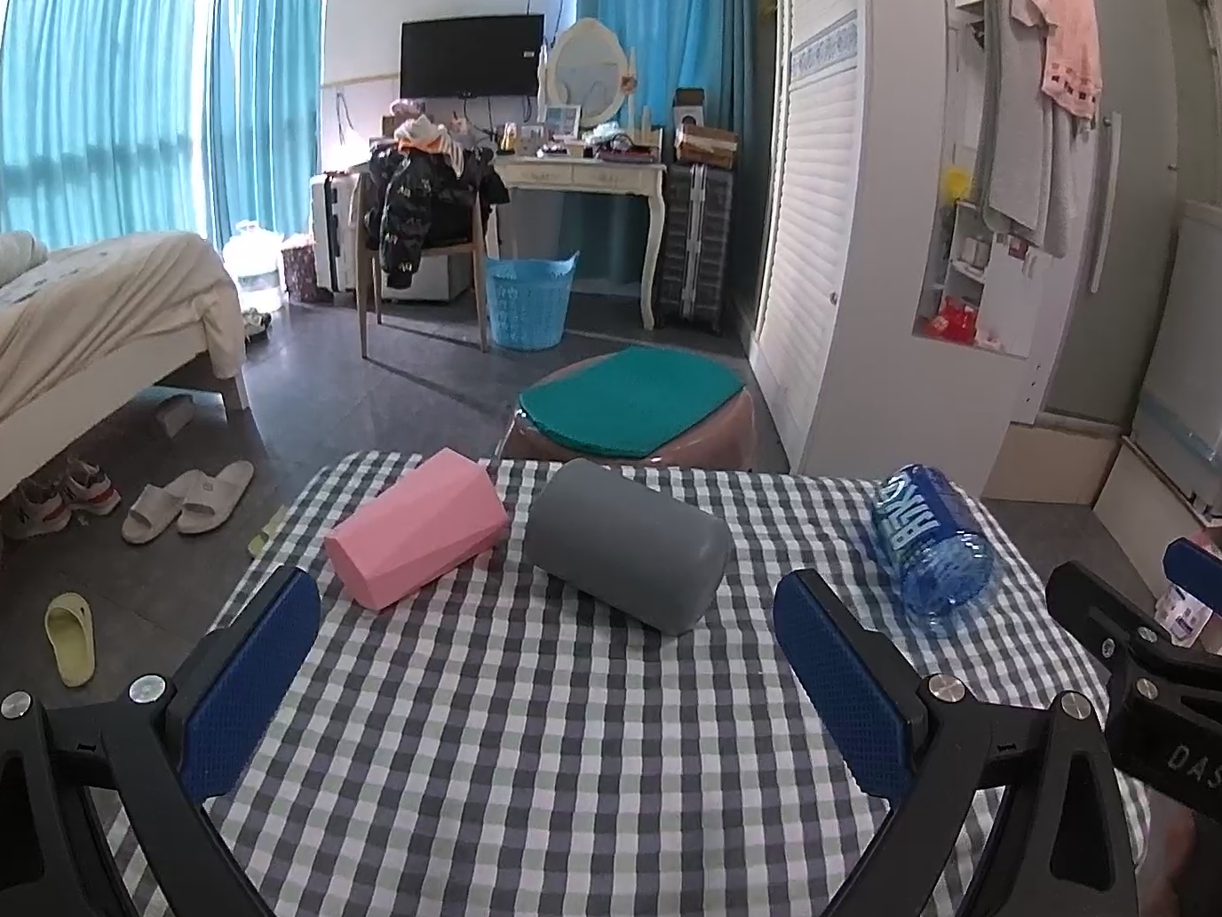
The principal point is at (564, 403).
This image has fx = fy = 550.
(1) Where would the grey roll be in the camera's coordinate system (x right, y down, z forward)? Give x, y, z in centimeters.
Solution: (4.4, 6.8, 27.7)
